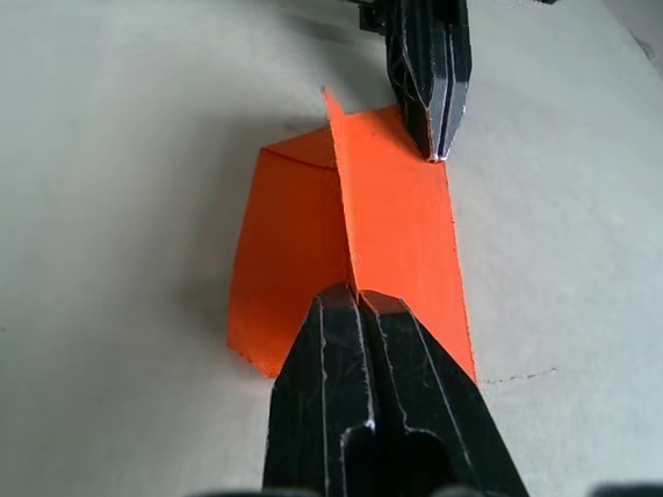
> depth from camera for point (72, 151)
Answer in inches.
Somewhere near 4.6 in.
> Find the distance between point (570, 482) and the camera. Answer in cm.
11.9 cm from the camera.
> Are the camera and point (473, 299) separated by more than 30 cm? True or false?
False
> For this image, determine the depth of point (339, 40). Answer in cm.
It's roughly 19.1 cm from the lens.
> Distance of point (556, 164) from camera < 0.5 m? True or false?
True
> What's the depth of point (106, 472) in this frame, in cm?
That's 8.5 cm.
